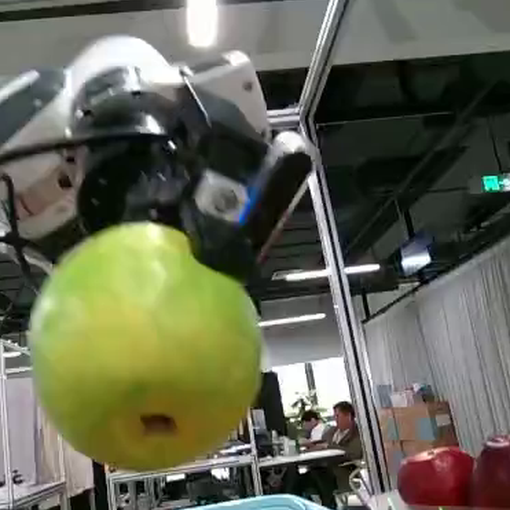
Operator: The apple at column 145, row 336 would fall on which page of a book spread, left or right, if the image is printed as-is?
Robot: left
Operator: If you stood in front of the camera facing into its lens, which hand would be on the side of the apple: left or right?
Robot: right
